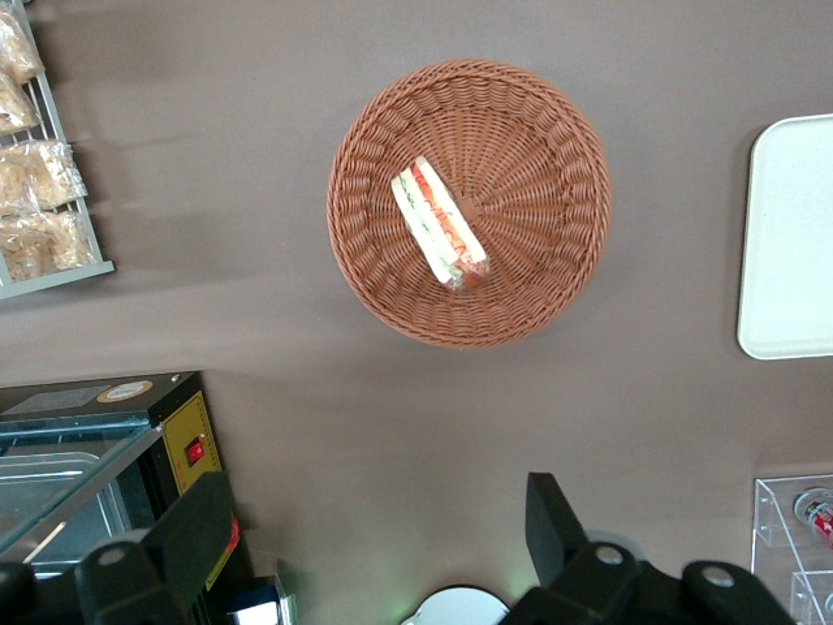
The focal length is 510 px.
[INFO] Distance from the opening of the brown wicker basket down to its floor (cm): 4.4 centimeters
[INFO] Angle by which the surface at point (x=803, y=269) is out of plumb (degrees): 88°
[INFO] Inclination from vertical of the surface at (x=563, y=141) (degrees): 31°
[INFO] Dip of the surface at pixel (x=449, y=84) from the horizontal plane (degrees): 61°
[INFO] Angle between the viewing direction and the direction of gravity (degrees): 16°
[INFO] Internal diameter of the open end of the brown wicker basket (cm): 27.5 centimeters
